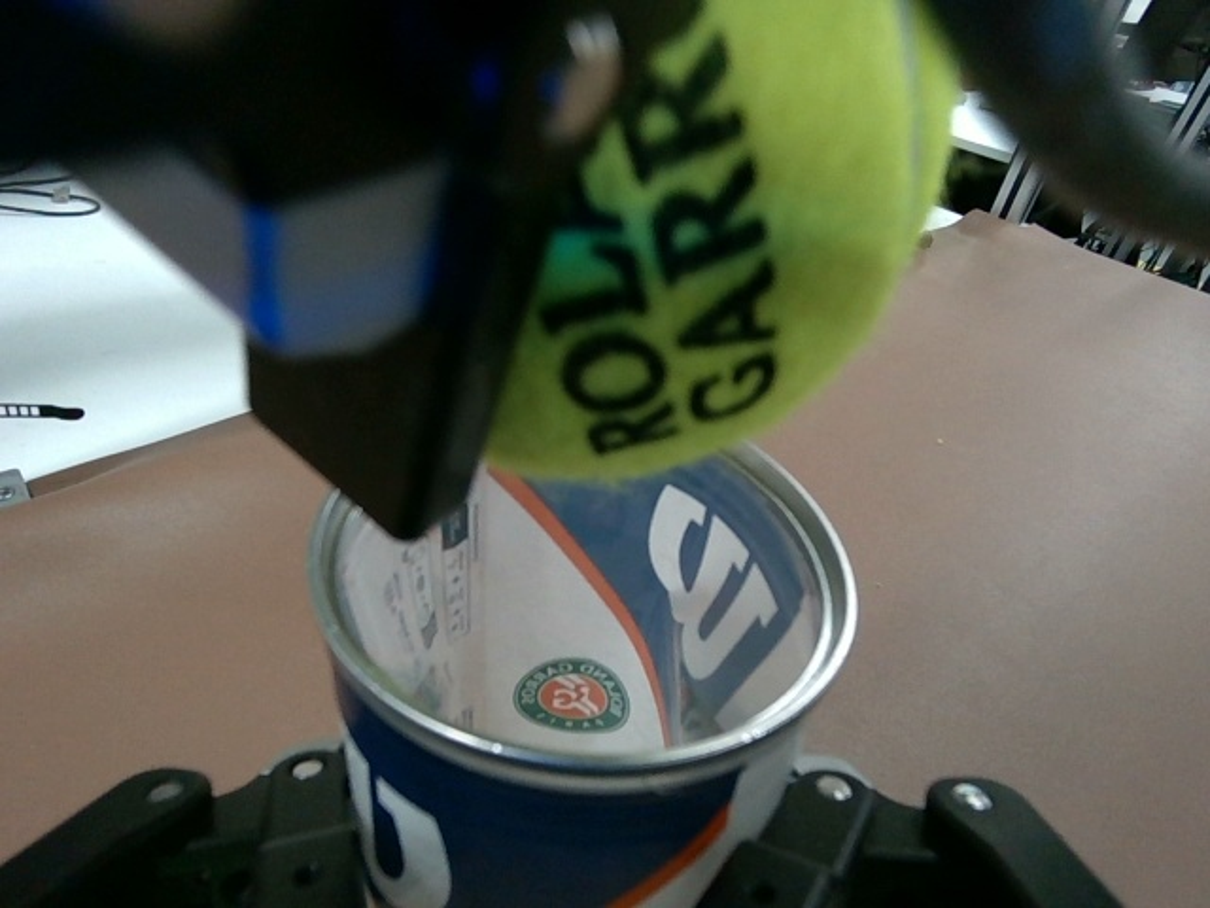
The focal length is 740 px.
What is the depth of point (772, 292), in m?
0.077
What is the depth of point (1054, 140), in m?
0.079
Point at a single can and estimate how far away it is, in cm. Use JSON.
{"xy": [588, 702], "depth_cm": 15.1}
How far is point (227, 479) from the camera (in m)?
0.395
